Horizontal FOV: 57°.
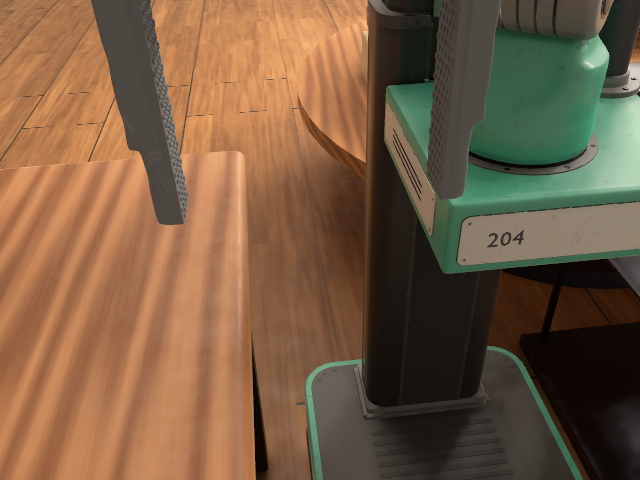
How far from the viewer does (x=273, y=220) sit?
2.16m

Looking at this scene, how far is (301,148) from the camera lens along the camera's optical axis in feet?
8.54

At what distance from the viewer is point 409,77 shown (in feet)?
2.50

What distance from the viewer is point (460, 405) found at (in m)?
1.16

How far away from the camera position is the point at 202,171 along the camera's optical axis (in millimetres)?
883

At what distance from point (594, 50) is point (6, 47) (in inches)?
162.95

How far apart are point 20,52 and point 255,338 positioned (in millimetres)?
3053

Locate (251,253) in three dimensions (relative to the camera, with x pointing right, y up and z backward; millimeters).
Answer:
(-231, -45, -2003)

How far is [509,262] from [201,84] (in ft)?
9.57

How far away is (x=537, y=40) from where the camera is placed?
542mm

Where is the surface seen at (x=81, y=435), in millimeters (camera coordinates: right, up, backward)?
(-207, -170, -516)

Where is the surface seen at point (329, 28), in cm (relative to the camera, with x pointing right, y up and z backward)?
(6.3, 141.0, -396.9)

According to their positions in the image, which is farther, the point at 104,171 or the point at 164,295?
the point at 104,171

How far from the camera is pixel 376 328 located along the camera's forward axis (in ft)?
3.39

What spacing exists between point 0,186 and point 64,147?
196.4 cm

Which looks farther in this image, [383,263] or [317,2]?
[317,2]

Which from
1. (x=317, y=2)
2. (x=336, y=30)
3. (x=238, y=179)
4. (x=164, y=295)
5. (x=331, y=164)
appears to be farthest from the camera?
(x=317, y=2)

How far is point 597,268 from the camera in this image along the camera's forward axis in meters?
1.82

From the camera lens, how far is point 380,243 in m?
0.92

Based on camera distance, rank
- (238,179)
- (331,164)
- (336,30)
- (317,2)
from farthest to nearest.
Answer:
(317,2) > (336,30) > (331,164) > (238,179)

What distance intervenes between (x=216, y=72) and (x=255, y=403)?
8.411 ft

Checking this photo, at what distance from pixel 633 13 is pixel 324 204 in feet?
5.28

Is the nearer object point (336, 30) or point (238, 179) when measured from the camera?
point (238, 179)
